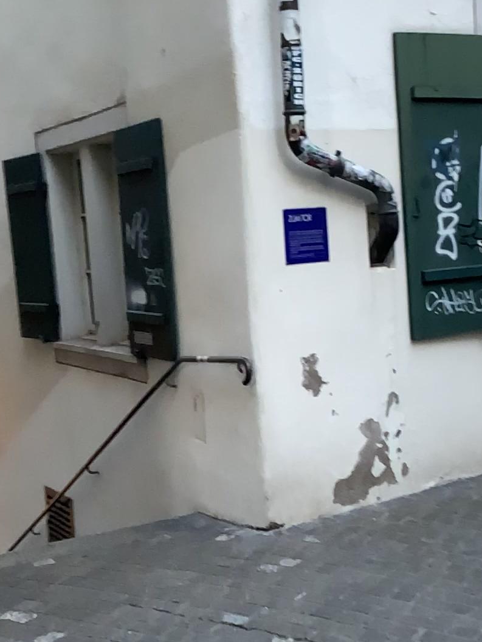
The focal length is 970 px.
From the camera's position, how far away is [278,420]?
483 centimetres

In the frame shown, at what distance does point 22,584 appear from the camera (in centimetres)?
434

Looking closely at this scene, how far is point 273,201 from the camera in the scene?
189 inches

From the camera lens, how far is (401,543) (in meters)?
4.47

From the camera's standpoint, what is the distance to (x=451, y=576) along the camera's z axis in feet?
13.2

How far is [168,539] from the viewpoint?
4.81 metres

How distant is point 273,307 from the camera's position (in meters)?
4.81

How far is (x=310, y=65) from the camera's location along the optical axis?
15.6 feet

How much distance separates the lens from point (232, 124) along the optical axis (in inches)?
189
